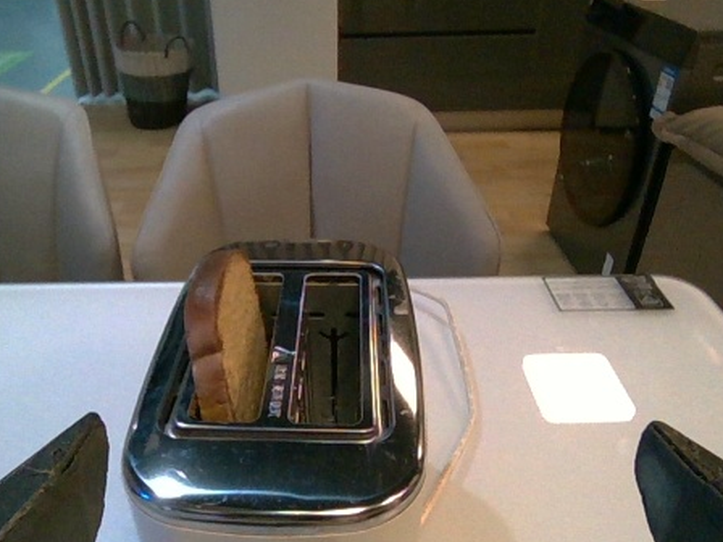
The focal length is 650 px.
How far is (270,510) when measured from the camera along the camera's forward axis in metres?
0.275

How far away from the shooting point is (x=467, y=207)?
0.876 metres

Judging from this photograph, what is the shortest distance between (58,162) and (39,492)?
36.41 inches

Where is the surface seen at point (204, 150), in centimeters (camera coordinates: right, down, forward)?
(-21.6, -16.4, 87.6)

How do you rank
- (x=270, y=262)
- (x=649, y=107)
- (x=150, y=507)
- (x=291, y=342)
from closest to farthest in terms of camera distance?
(x=150, y=507)
(x=291, y=342)
(x=270, y=262)
(x=649, y=107)

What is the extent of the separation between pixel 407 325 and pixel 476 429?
0.741 ft

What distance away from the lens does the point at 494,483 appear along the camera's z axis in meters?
0.525

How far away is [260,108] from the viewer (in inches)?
35.50

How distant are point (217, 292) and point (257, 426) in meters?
0.077

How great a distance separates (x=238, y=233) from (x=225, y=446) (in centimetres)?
63.5

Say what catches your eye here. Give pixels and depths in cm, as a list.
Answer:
- toaster [271,499]: 27.6 cm
- small card [607,292]: 77.0 cm
- bread [221,337]: 33.1 cm

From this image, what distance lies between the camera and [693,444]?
3.73 inches

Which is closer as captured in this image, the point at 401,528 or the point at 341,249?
the point at 401,528

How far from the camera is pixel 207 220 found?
2.876 ft

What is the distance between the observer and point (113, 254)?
0.871 meters

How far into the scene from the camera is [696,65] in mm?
1609

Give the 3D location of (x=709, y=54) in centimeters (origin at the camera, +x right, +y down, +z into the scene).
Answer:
(82.5, -51.5, 159.8)

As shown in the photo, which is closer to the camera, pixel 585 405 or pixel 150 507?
pixel 150 507
